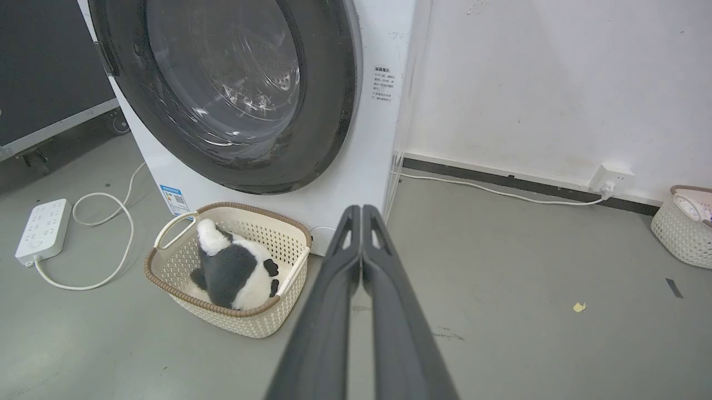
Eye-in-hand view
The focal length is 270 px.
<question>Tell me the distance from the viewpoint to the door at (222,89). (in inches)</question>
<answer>20.7 in.</answer>
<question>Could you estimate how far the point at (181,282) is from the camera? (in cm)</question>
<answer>60.4 cm.</answer>
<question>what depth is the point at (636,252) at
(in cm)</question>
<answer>77.9 cm.</answer>
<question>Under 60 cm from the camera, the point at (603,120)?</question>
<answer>No.</answer>
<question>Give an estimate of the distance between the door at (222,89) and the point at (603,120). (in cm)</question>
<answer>104.2 cm.</answer>
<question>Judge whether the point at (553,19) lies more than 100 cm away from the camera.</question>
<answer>No.</answer>
